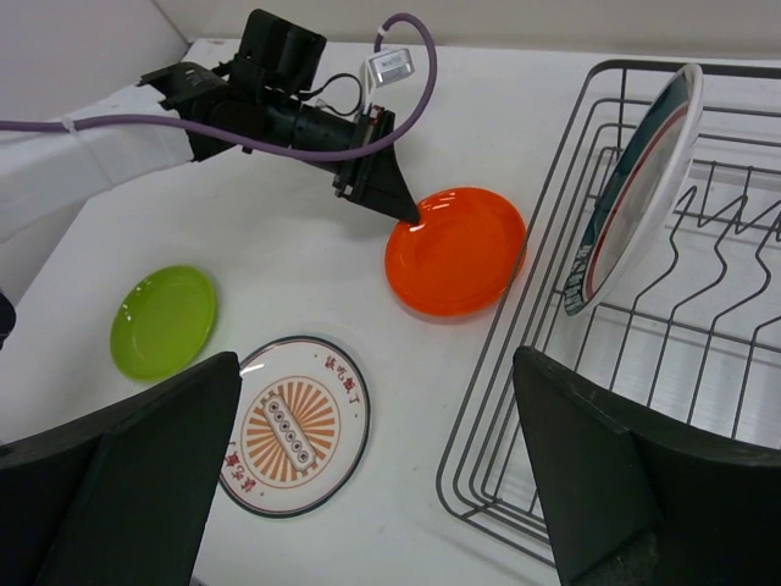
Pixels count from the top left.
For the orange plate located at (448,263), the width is 13.7 centimeters.
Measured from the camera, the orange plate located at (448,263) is 51.0 centimeters away.
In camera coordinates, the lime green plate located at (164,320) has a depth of 59.5 centimeters.
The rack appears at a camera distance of 41.5 centimeters.
